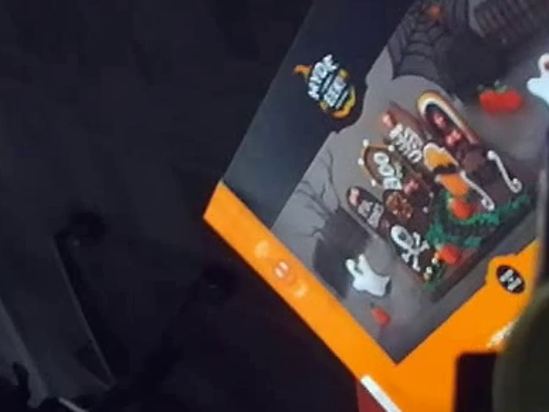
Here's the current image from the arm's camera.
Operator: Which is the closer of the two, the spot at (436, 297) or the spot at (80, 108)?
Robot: The spot at (436, 297), it seems.
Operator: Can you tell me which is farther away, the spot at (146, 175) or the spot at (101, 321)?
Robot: The spot at (101, 321).
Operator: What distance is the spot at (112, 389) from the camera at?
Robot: Maybe 7.1 ft.
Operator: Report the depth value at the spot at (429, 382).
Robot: Estimated at 2.1 ft.
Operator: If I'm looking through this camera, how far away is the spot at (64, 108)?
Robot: 6.5 ft.
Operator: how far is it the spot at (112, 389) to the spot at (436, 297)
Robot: Somewhere around 5.4 ft.
